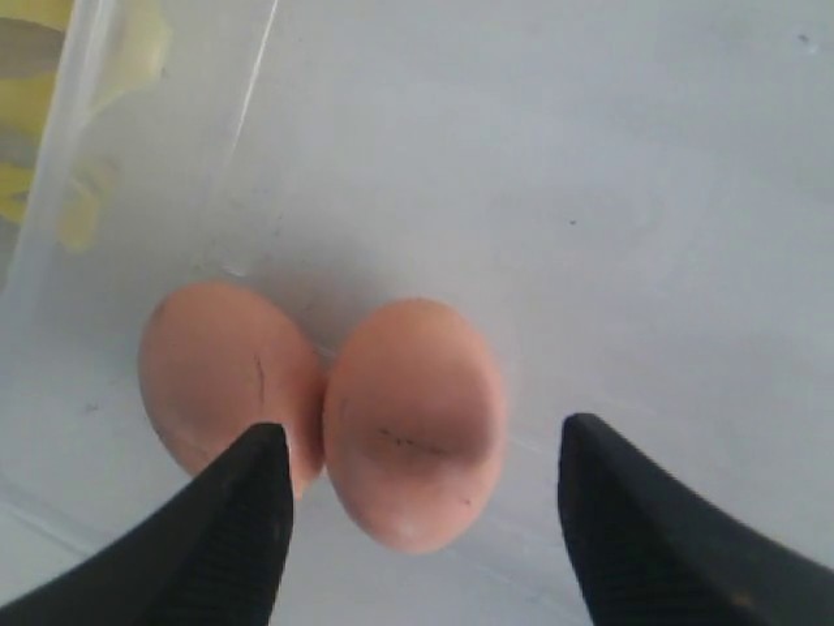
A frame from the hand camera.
Input: Judging by the image, how wide do you think the brown egg located at <415, 407> is?
1. 0.4 in
2. 1.0 in
3. 0.6 in
4. 1.6 in
Output: 4.
Input: What depth would a depth sensor at the camera report for the brown egg located at <415, 407>?
1. 3.0 in
2. 5.3 in
Output: 2.
